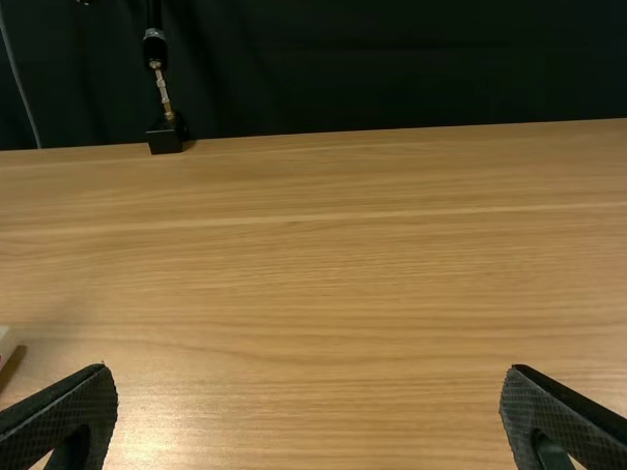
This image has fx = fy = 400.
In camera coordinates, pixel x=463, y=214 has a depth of 16.0 inches.
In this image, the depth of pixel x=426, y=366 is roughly 10.4 inches.
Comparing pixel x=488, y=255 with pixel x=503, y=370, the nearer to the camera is pixel x=503, y=370.
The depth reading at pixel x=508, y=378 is 3.6 inches.
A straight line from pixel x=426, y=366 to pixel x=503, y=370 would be 1.9 inches long.
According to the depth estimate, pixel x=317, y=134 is 23.6 inches from the camera.
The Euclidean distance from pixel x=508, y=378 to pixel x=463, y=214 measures 13.2 inches.
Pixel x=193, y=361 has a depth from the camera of 10.9 inches.
